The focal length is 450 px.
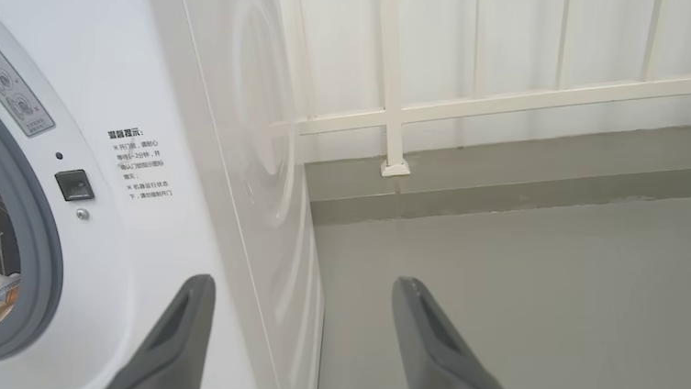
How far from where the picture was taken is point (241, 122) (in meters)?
0.369

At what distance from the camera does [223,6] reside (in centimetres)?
34.4

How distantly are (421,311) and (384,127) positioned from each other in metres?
1.174

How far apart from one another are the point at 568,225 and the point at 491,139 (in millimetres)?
350

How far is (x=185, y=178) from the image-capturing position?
0.265 metres

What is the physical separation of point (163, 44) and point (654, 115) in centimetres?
132.8

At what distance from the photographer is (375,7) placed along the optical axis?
1099mm

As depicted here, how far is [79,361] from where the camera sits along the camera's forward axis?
356 mm

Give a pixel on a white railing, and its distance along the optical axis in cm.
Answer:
(533, 99), 114.6 cm

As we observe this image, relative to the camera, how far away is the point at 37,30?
23.1cm

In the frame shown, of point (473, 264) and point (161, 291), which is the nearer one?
point (161, 291)

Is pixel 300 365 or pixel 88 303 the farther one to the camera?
pixel 300 365

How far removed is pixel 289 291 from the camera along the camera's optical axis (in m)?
0.508

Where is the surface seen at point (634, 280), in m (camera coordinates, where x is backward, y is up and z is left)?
(-0.823, -0.151, -0.500)

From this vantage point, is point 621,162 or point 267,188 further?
point 621,162

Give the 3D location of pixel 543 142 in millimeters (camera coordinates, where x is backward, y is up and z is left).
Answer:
(-1281, 131, -517)

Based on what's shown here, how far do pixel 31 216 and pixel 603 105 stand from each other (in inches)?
51.01

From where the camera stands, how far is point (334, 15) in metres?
1.107
